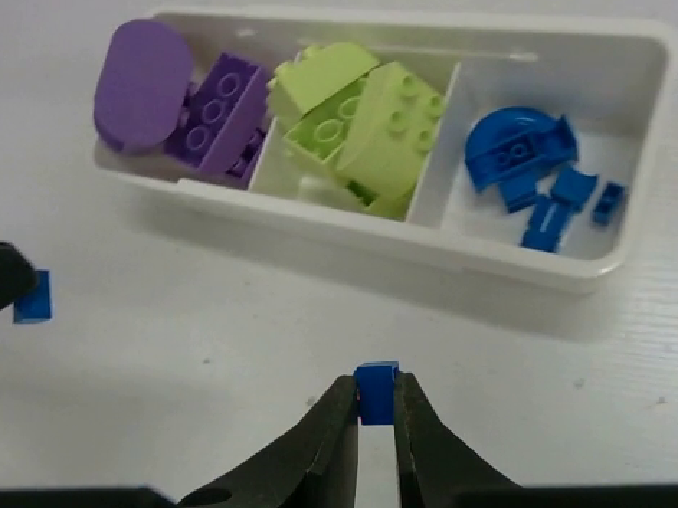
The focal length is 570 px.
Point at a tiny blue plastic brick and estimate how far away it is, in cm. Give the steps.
Location: (376, 377)
Opposite edges: (376, 363), (376, 423)
Size in pixels = 423 - 363 = 60 px
Real size ~ 1.5 cm
Depth = focal length * real size / size in pixels = 570 * 1.5 / 60 = 14.2 cm
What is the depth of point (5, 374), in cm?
36.6
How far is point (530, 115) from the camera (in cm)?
26.0
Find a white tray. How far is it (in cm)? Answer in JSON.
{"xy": [603, 72], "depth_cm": 22.6}
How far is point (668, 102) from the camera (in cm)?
19.3
